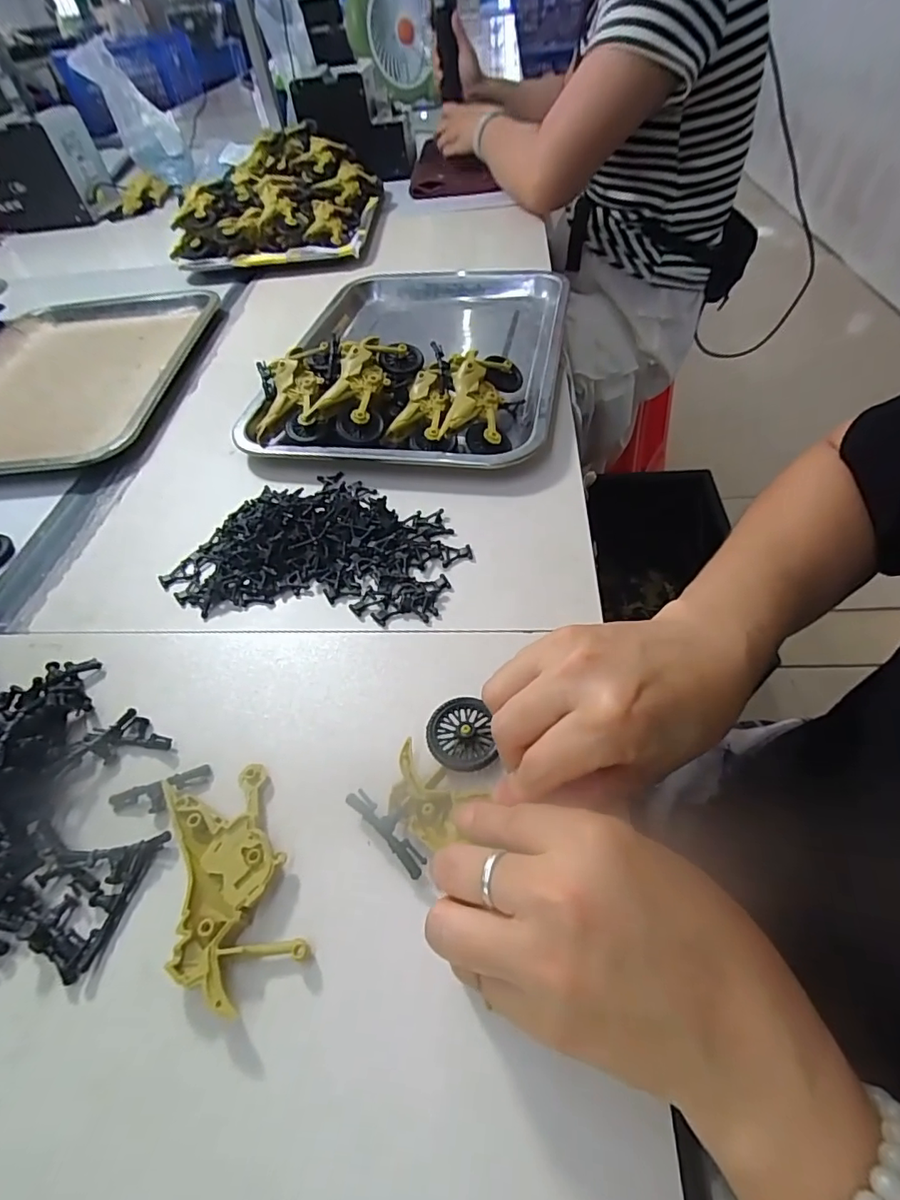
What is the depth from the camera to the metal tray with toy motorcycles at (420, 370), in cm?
49.9
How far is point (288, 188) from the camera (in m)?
0.725
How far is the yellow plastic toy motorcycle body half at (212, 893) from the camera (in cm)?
23.8
